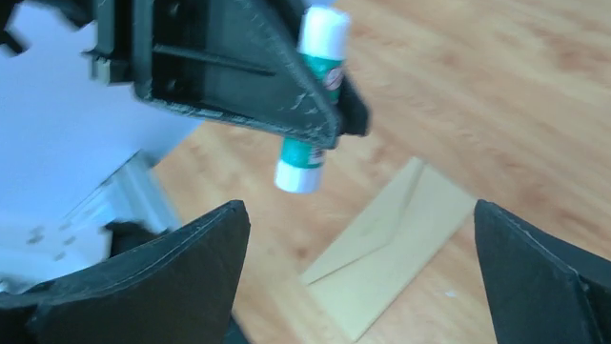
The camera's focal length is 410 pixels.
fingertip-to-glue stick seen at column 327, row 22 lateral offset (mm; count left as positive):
7
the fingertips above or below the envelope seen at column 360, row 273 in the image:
above
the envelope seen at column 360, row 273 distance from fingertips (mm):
364
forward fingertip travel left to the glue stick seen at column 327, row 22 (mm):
53
